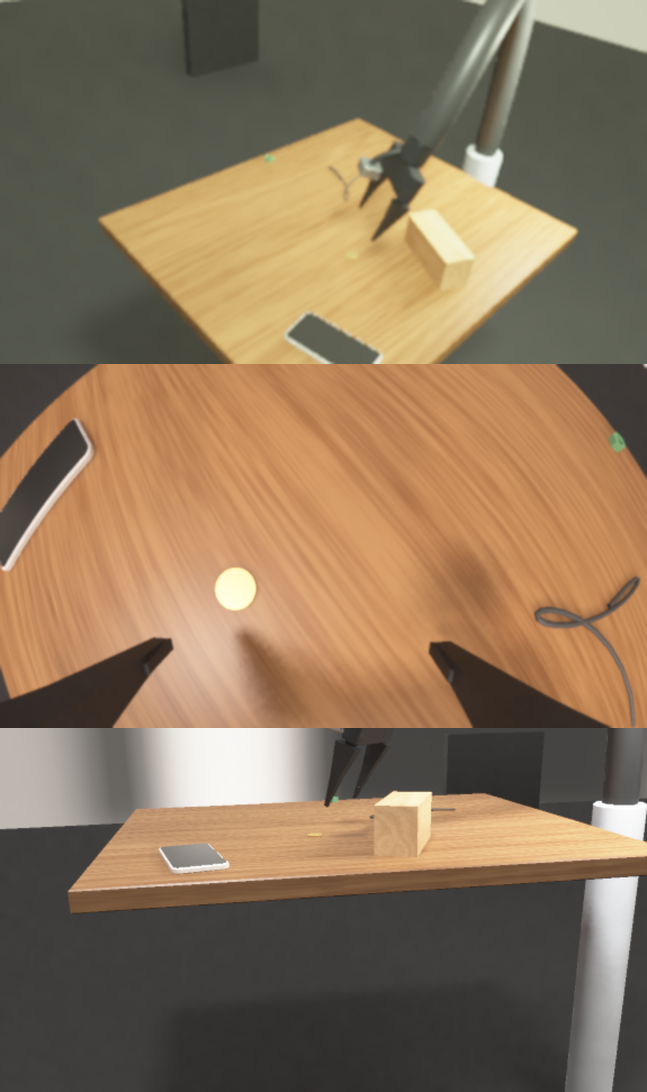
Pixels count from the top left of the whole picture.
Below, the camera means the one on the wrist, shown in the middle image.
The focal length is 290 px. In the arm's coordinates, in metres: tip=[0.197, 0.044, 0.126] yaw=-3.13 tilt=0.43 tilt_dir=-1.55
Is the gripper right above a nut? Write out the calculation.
Nut: pixel (617, 442)
Where the gripper would land: (304, 643)
Gap right in the picture ~ 0.324 m
Gap up in the picture ~ 0.165 m
Picture right, in the arm's axes = (cos(yaw), sin(yaw)) = (cos(-3.13), sin(-3.13)) = (-1.000, -0.012)
Picture up, in the arm's axes = (-sin(yaw), cos(yaw)) = (0.012, -1.000)
Move = gap right * picture right + gap up * picture up = 0.324 * (-1.000, -0.012) + 0.165 * (0.012, -1.000) = (-0.322, -0.169) m
Goal = tip + move = (0.197, 0.044) + (-0.322, -0.169) = (-0.125, -0.125) m
Length of the move = sqrt((-0.322)**2 + (-0.169)**2) = 0.364 m
Lined up (within 0.02 m)? 0.364 >= 0.02, so no
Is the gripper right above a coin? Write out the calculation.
Coin: pixel (236, 588)
Where the gripper would land: (304, 643)
Gap right in the picture ~ -0.039 m
Gap up in the picture ~ 0.029 m
Picture right, in the arm's axes = (cos(yaw), sin(yaw)) = (cos(-3.13), sin(-3.13)) = (-1.000, -0.012)
Picture up, in the arm's axes = (-sin(yaw), cos(yaw)) = (0.012, -1.000)
Move = gap right * picture right + gap up * picture up = -0.039 * (-1.000, -0.012) + 0.029 * (0.012, -1.000) = (0.039, -0.029) m
Goal = tip + move = (0.197, 0.044) + (0.039, -0.029) = (0.236, 0.015) m
Length of the move = sqrt(0.039**2 + (-0.029)**2) = 0.049 m
Lined up (within 0.02 m)? 0.049 >= 0.02, so no
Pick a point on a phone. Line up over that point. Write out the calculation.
Phone: pixel (42, 489)
Where the gripper would land: (304, 643)
Gap right in the picture ~ -0.243 m
Gap up in the picture ~ 0.107 m
Picture right, in the arm's axes = (cos(yaw), sin(yaw)) = (cos(-3.13), sin(-3.13)) = (-1.000, -0.012)
Picture up, in the arm's axes = (-sin(yaw), cos(yaw)) = (0.012, -1.000)
Move = gap right * picture right + gap up * picture up = -0.243 * (-1.000, -0.012) + 0.107 * (0.012, -1.000) = (0.244, -0.104) m
Goal = tip + move = (0.197, 0.044) + (0.244, -0.104) = (0.441, -0.060) m
Length of the move = sqrt(0.244**2 + (-0.104)**2) = 0.265 m
Already lined up (within 0.02 m)? 0.265 >= 0.02, so no
